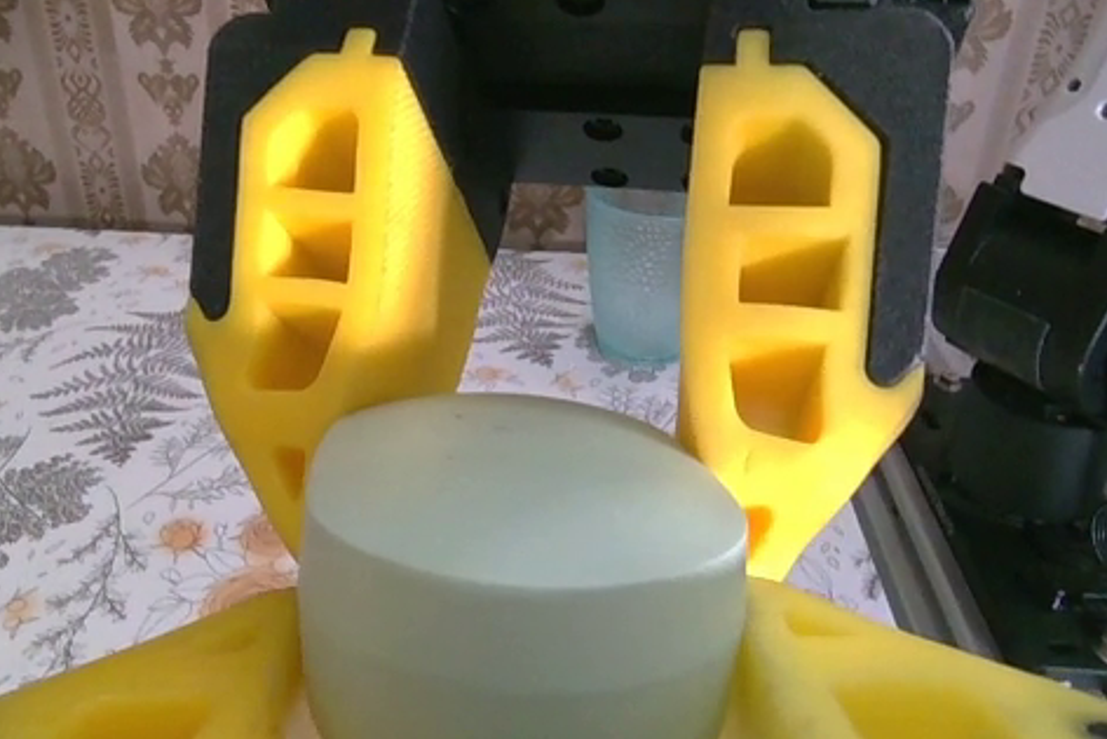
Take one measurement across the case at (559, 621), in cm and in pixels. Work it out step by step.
Actual span ≈ 3.6 cm
Edges: (301, 621), (744, 621)
Span in the image = 744 - 301 = 443 px
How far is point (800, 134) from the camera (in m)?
0.097
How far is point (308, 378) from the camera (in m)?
0.116
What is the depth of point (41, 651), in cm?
34.1
